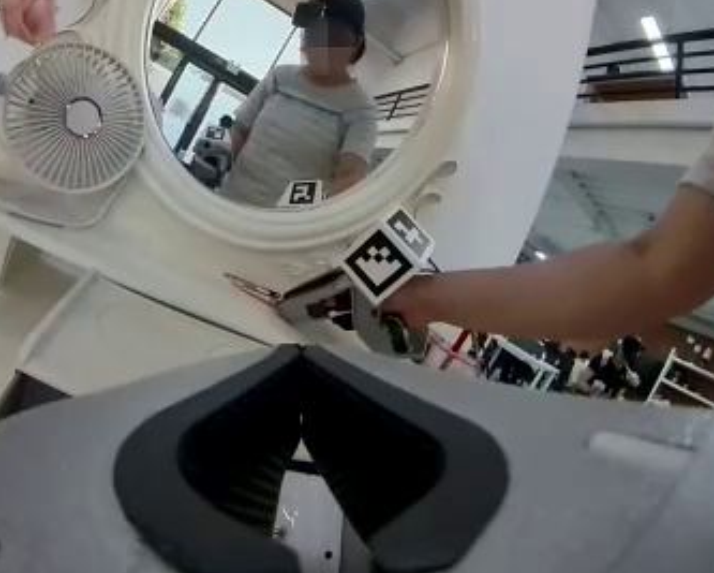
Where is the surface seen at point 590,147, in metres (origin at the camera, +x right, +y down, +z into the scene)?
(2.098, -1.064, 2.429)

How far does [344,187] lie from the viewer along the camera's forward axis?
0.480m

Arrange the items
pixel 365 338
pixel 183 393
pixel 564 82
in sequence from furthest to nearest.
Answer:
pixel 564 82
pixel 365 338
pixel 183 393

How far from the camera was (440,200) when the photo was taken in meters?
0.547

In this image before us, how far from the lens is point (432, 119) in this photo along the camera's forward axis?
49.5 centimetres

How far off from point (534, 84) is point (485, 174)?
0.261 metres

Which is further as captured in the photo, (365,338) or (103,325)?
(365,338)

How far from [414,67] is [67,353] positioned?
1.967ft

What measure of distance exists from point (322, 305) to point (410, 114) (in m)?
0.352

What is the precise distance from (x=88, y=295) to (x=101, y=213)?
11.8 cm

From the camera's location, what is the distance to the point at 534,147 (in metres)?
0.667

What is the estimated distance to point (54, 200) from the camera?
23.8 cm

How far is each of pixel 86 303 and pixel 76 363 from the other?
7.3 centimetres

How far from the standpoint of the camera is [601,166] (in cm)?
247.1

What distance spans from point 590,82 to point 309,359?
4.103 meters

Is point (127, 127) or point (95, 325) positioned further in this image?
point (127, 127)

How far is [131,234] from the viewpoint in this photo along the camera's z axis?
0.350m

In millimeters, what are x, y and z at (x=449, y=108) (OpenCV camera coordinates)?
(166, -288, 488)

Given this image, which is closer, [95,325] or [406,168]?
[95,325]

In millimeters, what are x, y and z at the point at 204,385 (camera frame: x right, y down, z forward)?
(-39, 28, 82)

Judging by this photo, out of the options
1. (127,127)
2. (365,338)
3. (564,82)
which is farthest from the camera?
(564,82)

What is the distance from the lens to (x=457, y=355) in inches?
22.20

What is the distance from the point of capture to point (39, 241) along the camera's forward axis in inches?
8.48
